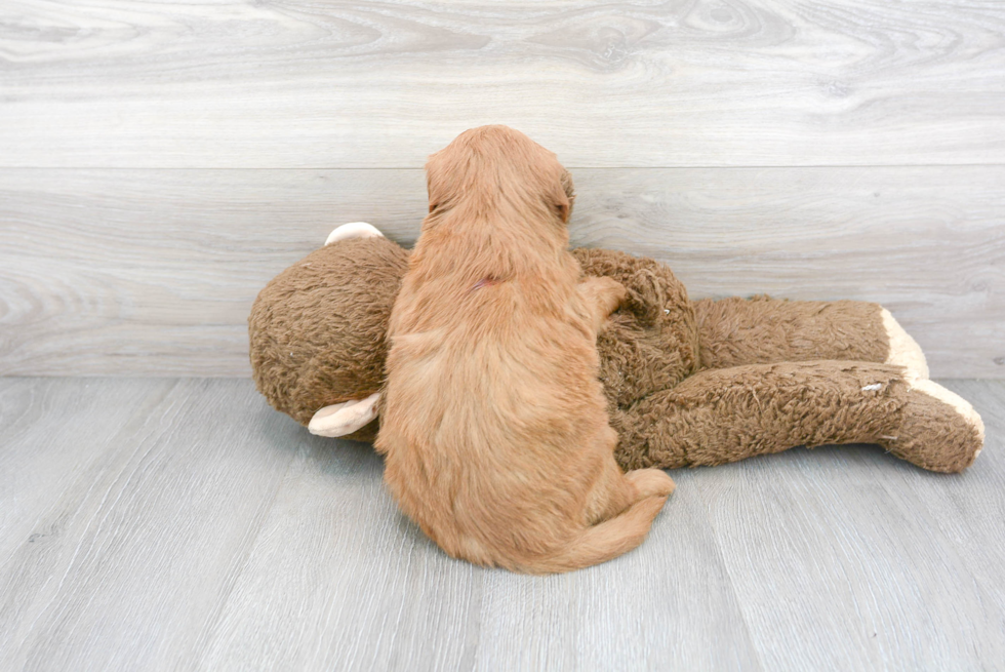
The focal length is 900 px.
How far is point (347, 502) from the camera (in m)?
0.656
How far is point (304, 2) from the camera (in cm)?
69.1
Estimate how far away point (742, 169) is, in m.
0.719
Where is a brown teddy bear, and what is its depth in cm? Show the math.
Location: (643, 361)
Edge pixels: (248, 320), (971, 407)
Size in the image = √((971 - 248)² + (407 - 320)²) = 728 px
Real size ≈ 54.0 cm
Distance = focal length × real size / size in the image = 900 × 54.0 / 728 = 66.8 cm
